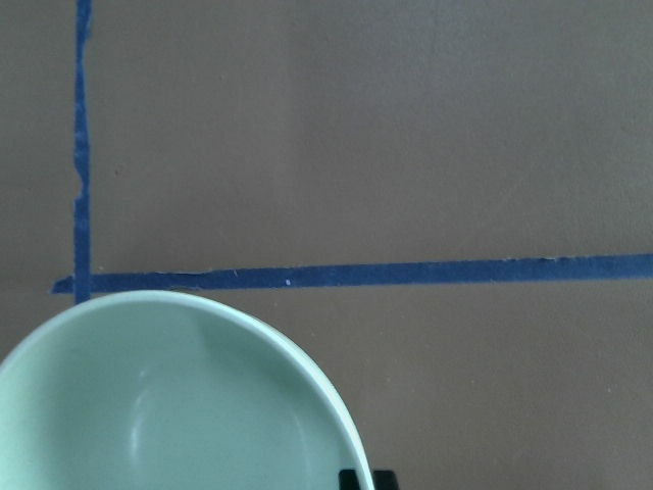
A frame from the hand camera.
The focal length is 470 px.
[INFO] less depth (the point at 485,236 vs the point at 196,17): the point at 485,236
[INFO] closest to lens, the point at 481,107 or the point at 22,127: the point at 481,107
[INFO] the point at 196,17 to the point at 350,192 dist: 0.124 m
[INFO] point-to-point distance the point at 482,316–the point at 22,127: 0.263 m
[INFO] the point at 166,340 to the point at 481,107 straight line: 0.169 m
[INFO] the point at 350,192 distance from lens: 0.224 m
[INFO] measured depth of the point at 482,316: 0.209 m
